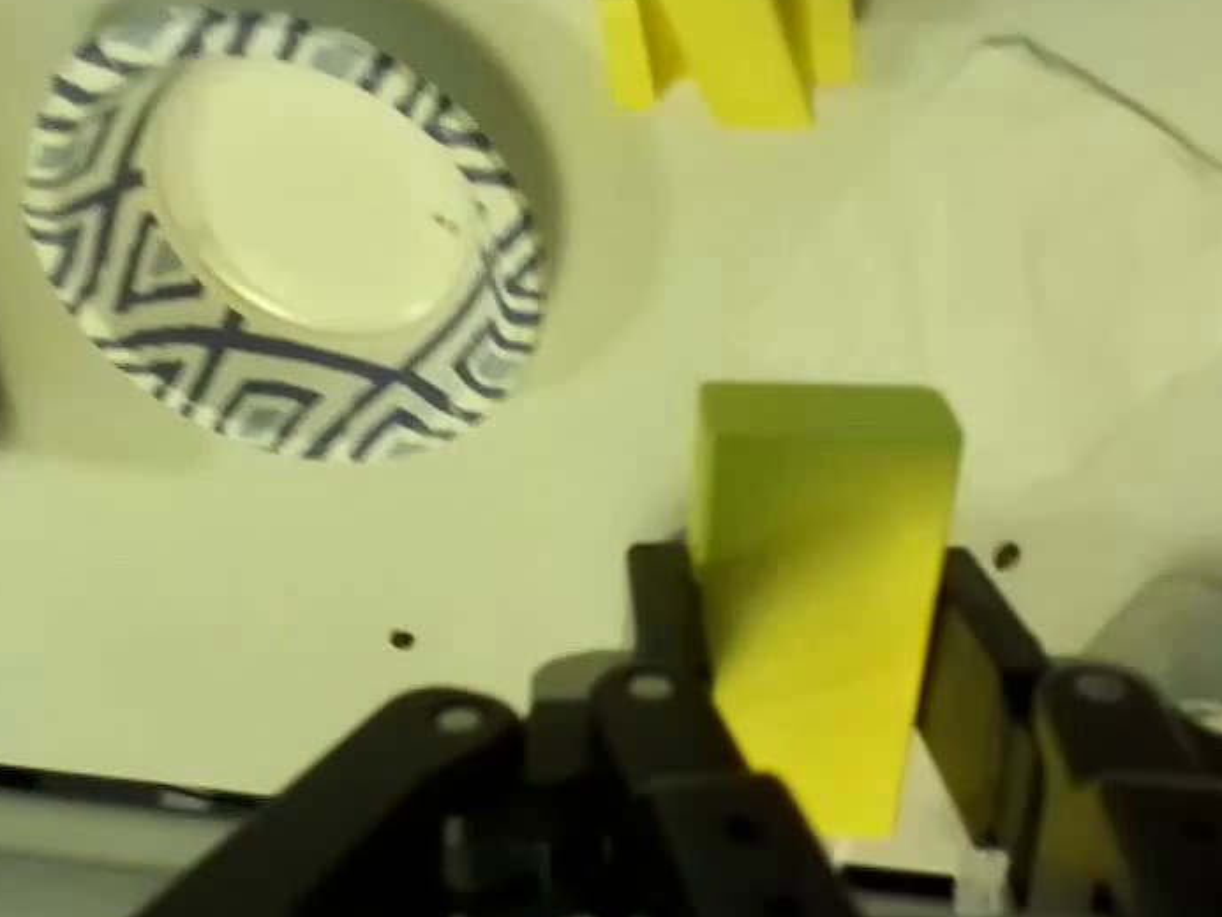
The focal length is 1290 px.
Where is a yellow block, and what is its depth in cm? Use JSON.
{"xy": [833, 551], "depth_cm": 15.1}
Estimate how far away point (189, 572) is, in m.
0.540
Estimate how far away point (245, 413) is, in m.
0.421
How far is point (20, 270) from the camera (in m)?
0.435
